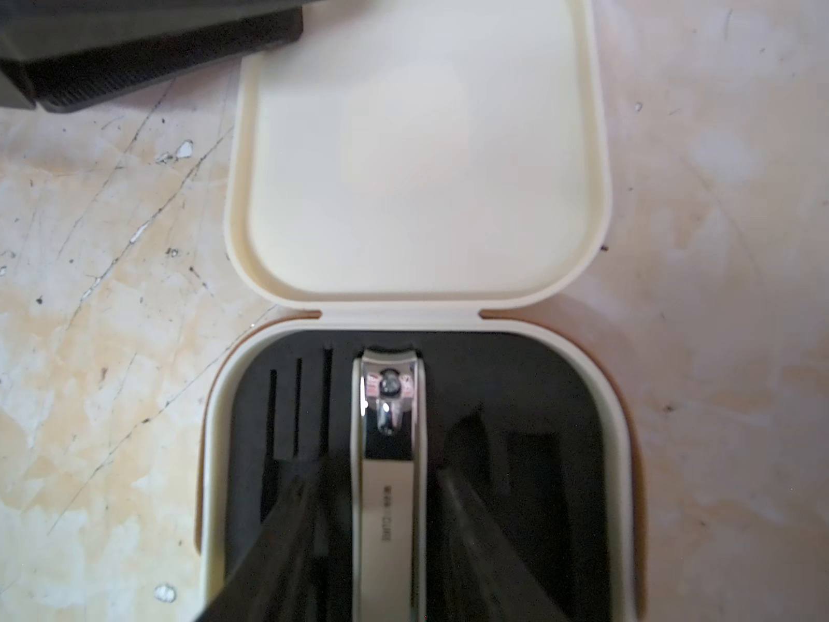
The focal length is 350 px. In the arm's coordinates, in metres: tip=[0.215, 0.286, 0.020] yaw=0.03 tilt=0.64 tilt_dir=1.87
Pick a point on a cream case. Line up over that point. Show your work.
Cream case: at (617, 458)
Spot straight below the gripper: (371, 506)
Offset right in the picture ≈ 0.067 m
Offset up in the picture ≈ 0.012 m
Picture right, in the arm's axes = (cos(yaw), sin(yaw)) = (cos(0.03), sin(0.03)) = (1.000, 0.030)
Picture up, in the arm's axes = (-sin(yaw), cos(yaw)) = (-0.030, 1.000)
Move = offset right · picture right + offset up · picture up = 0.067 · (1.000, 0.030) + 0.012 · (-0.030, 1.000) = (0.067, 0.014) m
New position = tip + move = (0.215, 0.286) + (0.067, 0.014) = (0.282, 0.300) m
Distance to move = √(0.067² + 0.014²) = 0.068 m
Lined up to begin with (within 0.02 m)? 0.068 ≥ 0.02, so no
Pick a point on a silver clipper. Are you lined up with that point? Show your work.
Silver clipper: at (390, 420)
Spot straight below the gripper: (371, 506)
Offset right in the picture ≈ 0.006 m
Offset up in the picture ≈ 0.022 m
Picture right, in the arm's axes = (cos(yaw), sin(yaw)) = (cos(0.03), sin(0.03)) = (1.000, 0.030)
Picture up, in the arm's axes = (-sin(yaw), cos(yaw)) = (-0.030, 1.000)
Move = offset right · picture right + offset up · picture up = 0.006 · (1.000, 0.030) + 0.022 · (-0.030, 1.000) = (0.005, 0.022) m
New position = tip + move = (0.215, 0.286) + (0.005, 0.022) = (0.220, 0.308) m
Distance to move = √(0.005² + 0.022²) = 0.023 m
Lined up (within 0.02 m)? 0.023 ≥ 0.02, so no
